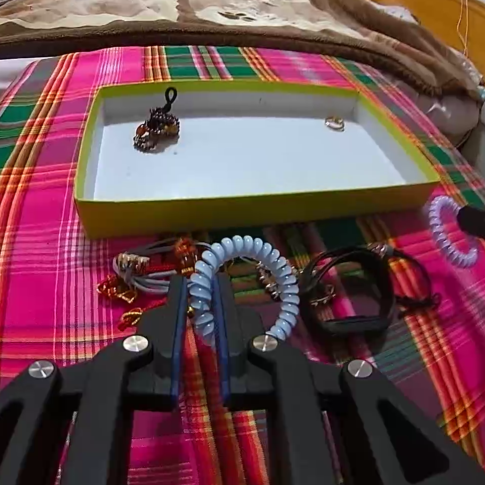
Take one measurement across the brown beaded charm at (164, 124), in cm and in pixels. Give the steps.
Actual size ≈ 2.9 cm
Edges: (150, 114), (178, 135)
Size in the image = √((178 − 150)² + (135 − 114)²) = 35 px
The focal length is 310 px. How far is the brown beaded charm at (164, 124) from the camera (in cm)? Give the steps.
Distance = focal length × actual size ÷ size in the image = 310 × 2.9 ÷ 35 = 25.7 cm
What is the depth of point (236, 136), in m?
0.266
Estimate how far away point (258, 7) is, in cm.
100.2
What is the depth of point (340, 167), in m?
0.250
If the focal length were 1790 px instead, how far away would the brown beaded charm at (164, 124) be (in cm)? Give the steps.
Distance = focal length × actual size ÷ size in the image = 1790 × 2.9 ÷ 35 = 148.3 cm
